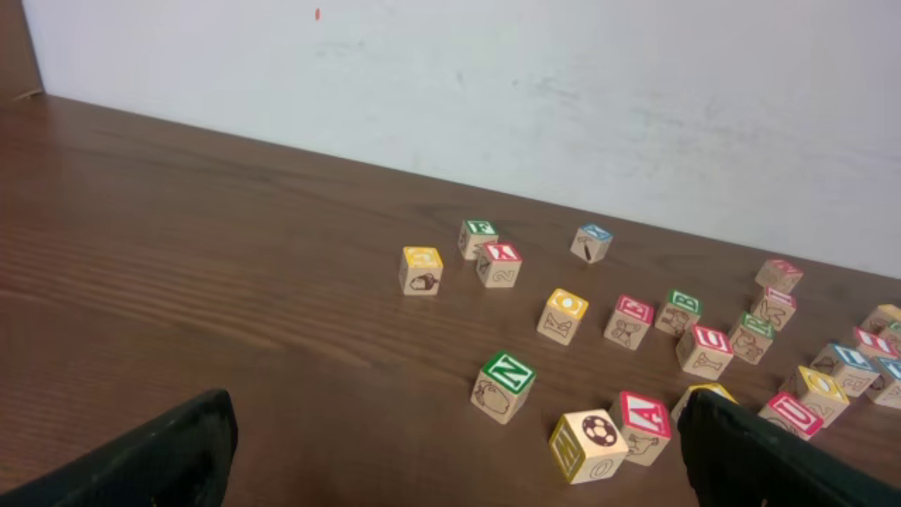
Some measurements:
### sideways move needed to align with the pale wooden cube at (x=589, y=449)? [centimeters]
7.7 to the right

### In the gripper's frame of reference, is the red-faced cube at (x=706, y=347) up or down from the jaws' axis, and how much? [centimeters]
15.5 down

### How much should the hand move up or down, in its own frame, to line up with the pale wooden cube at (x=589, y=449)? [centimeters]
14.1 down

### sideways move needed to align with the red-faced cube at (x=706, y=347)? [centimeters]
20.2 to the right

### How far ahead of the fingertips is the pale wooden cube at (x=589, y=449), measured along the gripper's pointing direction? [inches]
4.4

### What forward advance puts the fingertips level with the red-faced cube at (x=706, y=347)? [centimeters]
22.4

